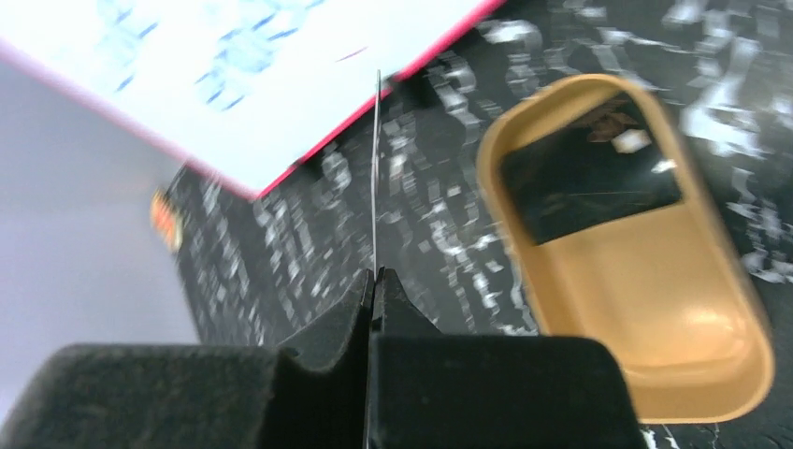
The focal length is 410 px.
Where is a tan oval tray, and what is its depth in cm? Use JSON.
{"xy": [655, 338], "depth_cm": 24.2}
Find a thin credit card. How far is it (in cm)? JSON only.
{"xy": [377, 168], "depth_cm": 38.2}
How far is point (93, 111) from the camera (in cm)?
51.5
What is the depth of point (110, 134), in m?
0.569
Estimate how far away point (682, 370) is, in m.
0.234
